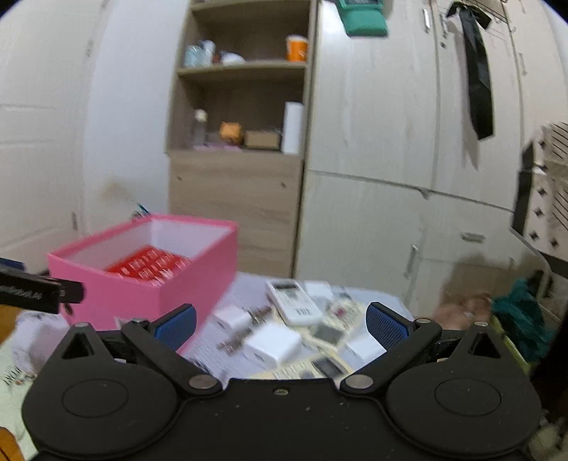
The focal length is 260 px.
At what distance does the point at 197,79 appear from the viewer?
85.2 cm

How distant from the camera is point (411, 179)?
2.314 ft

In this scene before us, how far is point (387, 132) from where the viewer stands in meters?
0.678

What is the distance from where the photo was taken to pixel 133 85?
1111mm

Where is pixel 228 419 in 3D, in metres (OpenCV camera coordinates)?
(-0.011, 0.036, 0.046)

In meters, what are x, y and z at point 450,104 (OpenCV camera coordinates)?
(0.528, -0.442, 0.615)

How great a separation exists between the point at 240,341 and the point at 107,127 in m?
1.522

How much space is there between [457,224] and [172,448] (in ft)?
2.979

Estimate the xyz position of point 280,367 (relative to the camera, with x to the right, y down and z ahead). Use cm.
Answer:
(-0.1, 13.5, 27.6)

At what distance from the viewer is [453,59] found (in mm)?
559

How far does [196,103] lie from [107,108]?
28.75 inches

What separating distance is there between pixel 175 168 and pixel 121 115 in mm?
796

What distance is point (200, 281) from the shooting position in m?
0.346

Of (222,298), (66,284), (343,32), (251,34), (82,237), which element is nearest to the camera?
(66,284)

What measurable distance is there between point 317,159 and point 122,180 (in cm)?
114.7

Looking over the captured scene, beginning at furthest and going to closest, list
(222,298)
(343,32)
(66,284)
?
(343,32) > (222,298) > (66,284)

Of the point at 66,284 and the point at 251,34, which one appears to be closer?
the point at 66,284

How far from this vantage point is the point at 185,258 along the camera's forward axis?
50.5 centimetres

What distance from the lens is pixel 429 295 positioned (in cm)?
79.5

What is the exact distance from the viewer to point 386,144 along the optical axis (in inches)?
27.15

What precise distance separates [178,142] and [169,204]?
0.777 ft

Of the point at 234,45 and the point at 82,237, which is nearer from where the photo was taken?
the point at 234,45

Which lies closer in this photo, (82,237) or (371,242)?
(371,242)
